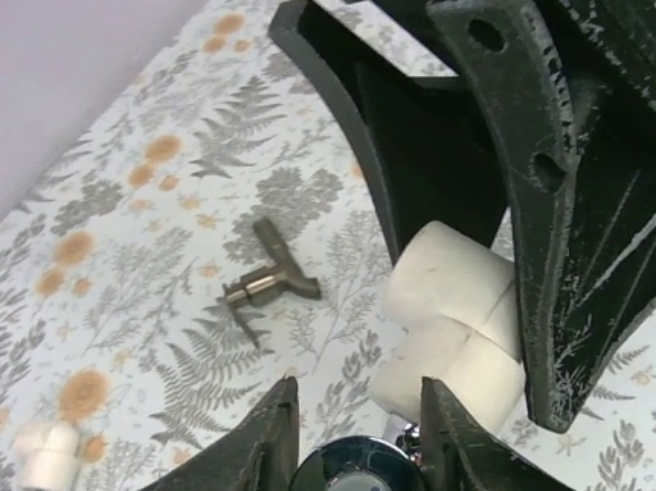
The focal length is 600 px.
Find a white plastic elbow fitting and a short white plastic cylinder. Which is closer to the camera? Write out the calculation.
White plastic elbow fitting: pixel (447, 325), depth ~ 16.5 cm
Short white plastic cylinder: pixel (46, 447), depth ~ 45.6 cm
Depths: 16.5 < 45.6
Closer to the camera: white plastic elbow fitting
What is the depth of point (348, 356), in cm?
48.5
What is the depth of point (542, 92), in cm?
11.3
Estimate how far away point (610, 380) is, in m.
0.435
